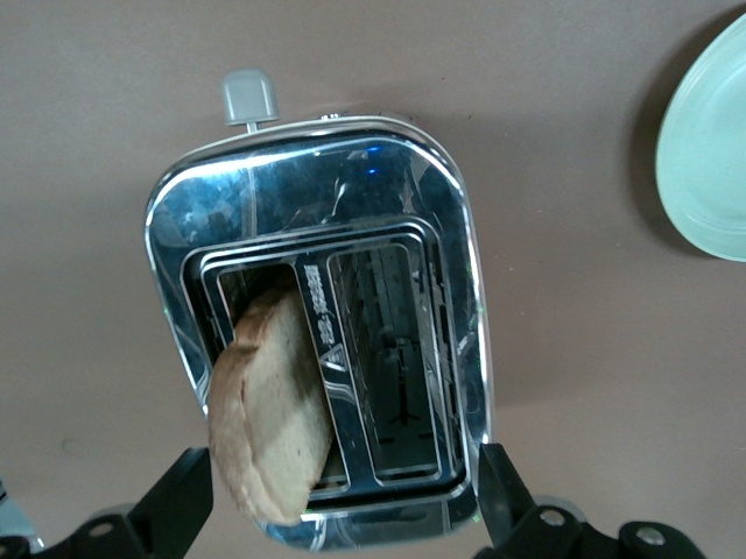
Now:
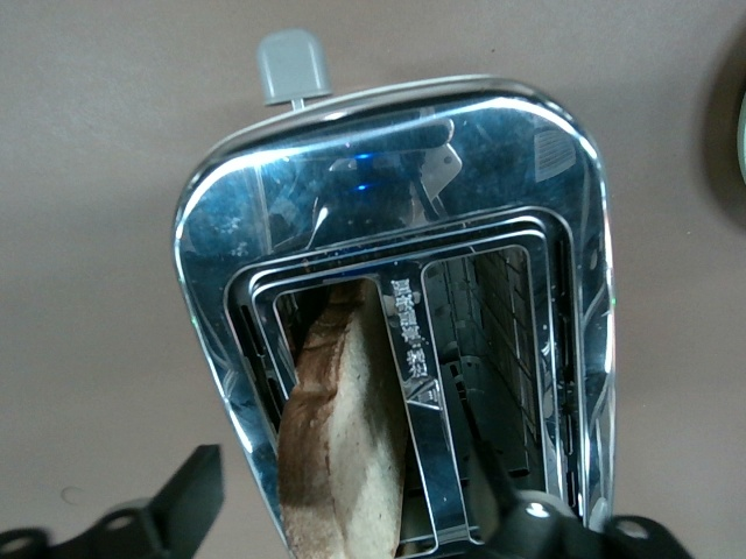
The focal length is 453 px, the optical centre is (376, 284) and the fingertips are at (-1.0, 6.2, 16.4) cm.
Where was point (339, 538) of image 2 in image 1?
[249, 454]
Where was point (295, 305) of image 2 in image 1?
[243, 283]
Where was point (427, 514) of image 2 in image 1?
[340, 456]
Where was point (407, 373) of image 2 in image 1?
[319, 338]
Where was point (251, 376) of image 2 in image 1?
[201, 334]
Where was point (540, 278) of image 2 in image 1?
[418, 271]
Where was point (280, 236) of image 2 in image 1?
[220, 228]
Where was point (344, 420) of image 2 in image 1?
[266, 370]
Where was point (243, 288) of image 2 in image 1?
[195, 266]
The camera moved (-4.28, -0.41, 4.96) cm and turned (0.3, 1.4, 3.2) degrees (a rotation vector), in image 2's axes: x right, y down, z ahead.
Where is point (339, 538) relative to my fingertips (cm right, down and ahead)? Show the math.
In image 1: (249, 454)
Lens distortion: small
Without the rotation = (249, 454) rotated by (-0.3, -1.4, -3.2) degrees = (247, 465)
Parallax in x = 247 − 339 = -92 px
Pixels from centre = 247 − 376 = -129 px
Depth = (focal length × move right − pixels from centre × move ahead) / parallax = (453 × (-4.28) − (-129) × 4.96) / (-92) = (-1938.84 − (-639.84)) / (-92) = -1299 / (-92) = 14.1 cm
Right of the camera = (x − centre x) × depth / focal length = (339 − 376) × 14.1 / 453 = -1.2 cm
Down from the camera = (y − centre y) × depth / focal length = (538 − 284) × 14.1 / 453 = 7.9 cm
Offset = (right, down, depth) − fingertips = (-1.2, 7.9, 14.1) − (-1.0, 6.2, 16.4) = (-0.2, 1.7, -2.3) cm
Would closing now pinch that exact spot? maybe
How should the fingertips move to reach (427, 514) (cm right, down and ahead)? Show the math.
In image 1: (340, 456)
Lens distortion: small
Without the rotation = (340, 456) rotated by (-0.3, -1.4, -3.2) degrees = (339, 461)
Parallax in x = 339 − 427 = -88 px
Pixels from centre = 339 − 376 = -37 px
Depth = (focal length × move right − pixels from centre × move ahead) / parallax = (453 × (-4.28) − (-37) × 4.96) / (-88) = (-1938.84 − (-183.52)) / (-88) = -1755.32 / (-88) = 19.9 cm
Right of the camera = (x − centre x) × depth / focal length = (427 − 376) × 19.9 / 453 = 2.2 cm
Down from the camera = (y − centre y) × depth / focal length = (514 − 284) × 19.9 / 453 = 10.1 cm
Offset = (right, down, depth) − fingertips = (2.2, 10.1, 19.9) − (-1.0, 6.2, 16.4) = (3.2, 3.9, 3.5) cm
Would closing now pinch that exact spot? no
